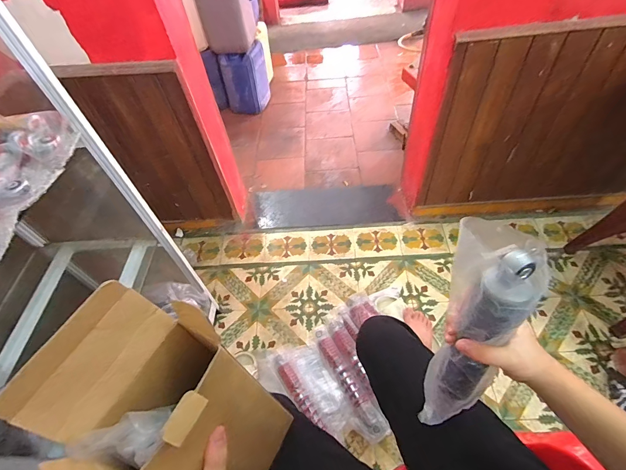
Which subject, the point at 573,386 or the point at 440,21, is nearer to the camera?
the point at 573,386

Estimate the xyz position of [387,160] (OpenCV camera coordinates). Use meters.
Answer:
(0.403, -0.405, 1.780)

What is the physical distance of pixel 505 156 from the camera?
1.248m

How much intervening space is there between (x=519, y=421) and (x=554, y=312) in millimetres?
420

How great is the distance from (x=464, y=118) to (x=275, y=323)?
99.0 cm

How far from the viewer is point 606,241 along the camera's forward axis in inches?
53.04

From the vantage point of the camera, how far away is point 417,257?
1.357m

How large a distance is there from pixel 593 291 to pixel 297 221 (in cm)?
119.3

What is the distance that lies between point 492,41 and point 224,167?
39.10 inches

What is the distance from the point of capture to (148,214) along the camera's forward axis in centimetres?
83.4

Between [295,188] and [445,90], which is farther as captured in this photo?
[295,188]

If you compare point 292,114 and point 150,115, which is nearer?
point 150,115

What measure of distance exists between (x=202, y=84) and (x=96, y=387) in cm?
111.1

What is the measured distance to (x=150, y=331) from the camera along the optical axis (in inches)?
11.19

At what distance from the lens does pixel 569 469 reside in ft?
1.652

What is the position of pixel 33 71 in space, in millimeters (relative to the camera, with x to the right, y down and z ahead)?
(-467, -273, 548)

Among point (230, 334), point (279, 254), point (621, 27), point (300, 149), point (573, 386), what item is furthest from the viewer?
point (300, 149)

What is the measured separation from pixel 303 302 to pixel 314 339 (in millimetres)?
169

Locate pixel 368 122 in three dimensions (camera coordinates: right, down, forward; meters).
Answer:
(0.349, -0.704, 2.062)

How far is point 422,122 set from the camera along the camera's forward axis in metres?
1.197

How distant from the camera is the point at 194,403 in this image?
0.825 feet

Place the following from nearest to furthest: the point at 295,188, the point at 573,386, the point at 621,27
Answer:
the point at 573,386
the point at 621,27
the point at 295,188

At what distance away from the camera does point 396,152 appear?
70.61 inches
